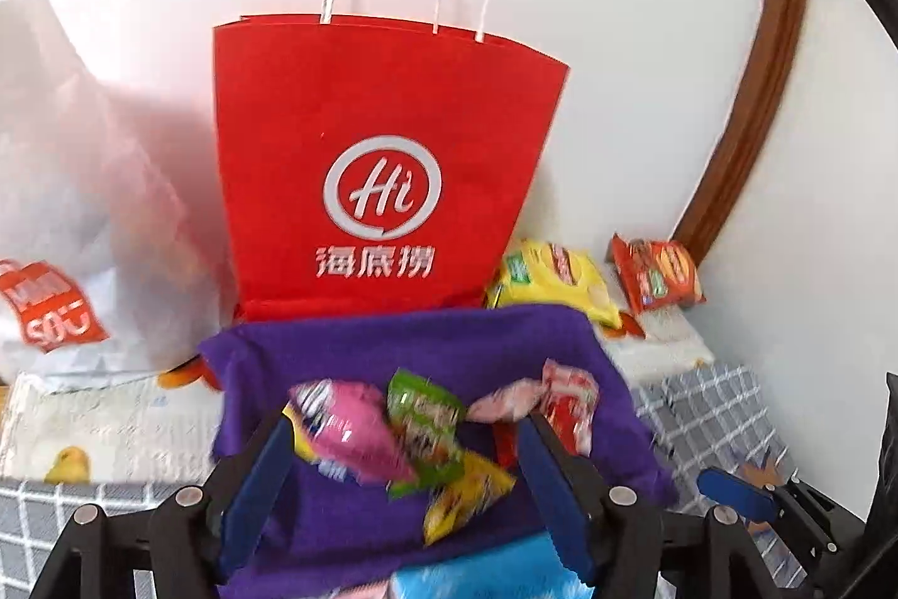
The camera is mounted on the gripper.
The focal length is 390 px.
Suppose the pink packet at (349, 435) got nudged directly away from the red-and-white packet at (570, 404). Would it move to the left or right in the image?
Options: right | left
left
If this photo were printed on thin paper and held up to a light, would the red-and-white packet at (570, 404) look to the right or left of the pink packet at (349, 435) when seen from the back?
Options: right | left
left
